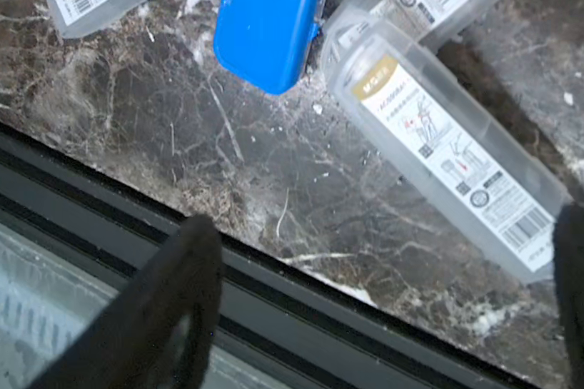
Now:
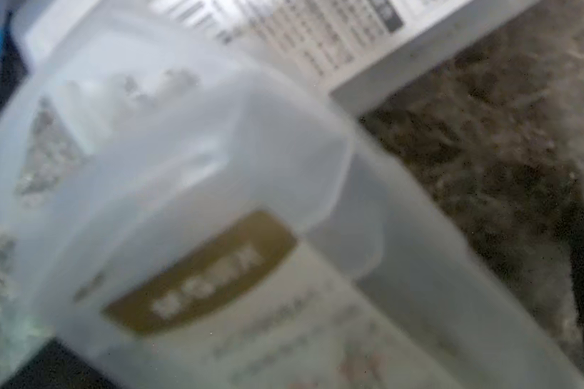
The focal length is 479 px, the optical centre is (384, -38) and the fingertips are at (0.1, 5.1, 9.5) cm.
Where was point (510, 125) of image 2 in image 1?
[490, 73]
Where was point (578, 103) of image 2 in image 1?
[518, 65]
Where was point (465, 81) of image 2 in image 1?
[471, 54]
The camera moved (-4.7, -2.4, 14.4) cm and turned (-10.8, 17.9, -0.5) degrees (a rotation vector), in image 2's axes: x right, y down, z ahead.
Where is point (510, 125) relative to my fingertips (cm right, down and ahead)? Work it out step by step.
In image 1: (490, 73)
Lens distortion: small
With the camera's turn undone = (490, 73) rotated by (10.8, -17.9, 0.5) degrees = (337, -21)
Disparity in x = 337 − 510 = -173 px
Pixels from centre = 337 − 384 = -47 px
Depth = (focal length × move right − pixels from centre × move ahead) ÷ disparity = (479 × (-4.7) − (-47) × 14.4) ÷ (-173) = (-2251.3 − (-676.8)) ÷ (-173) = -1574.5 ÷ (-173) = 9.1 cm
Right of the camera ≈ 2.4 cm
Down from the camera ≈ 2.9 cm
Offset = (right, down, depth) − fingertips = (2.4, 2.9, 9.1) − (0.1, 5.1, 9.5) = (2.3, -2.2, -0.4) cm
Would the fingertips close on that exact spot? no
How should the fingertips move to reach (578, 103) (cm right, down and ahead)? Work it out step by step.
In image 1: (518, 65)
Lens distortion: small
With the camera's turn undone = (518, 65) rotated by (10.8, -17.9, 0.5) degrees = (363, -29)
Disparity in x = 363 − 578 = -215 px
Pixels from centre = 363 − 384 = -21 px
Depth = (focal length × move right − pixels from centre × move ahead) ÷ disparity = (479 × (-4.7) − (-21) × 14.4) ÷ (-215) = (-2251.3 − (-302.4)) ÷ (-215) = -1948.9 ÷ (-215) = 9.1 cm
Right of the camera ≈ 3.7 cm
Down from the camera ≈ 2.5 cm
Offset = (right, down, depth) − fingertips = (3.7, 2.5, 9.1) − (0.1, 5.1, 9.5) = (3.6, -2.6, -0.4) cm
Would the fingertips close on that exact spot? no
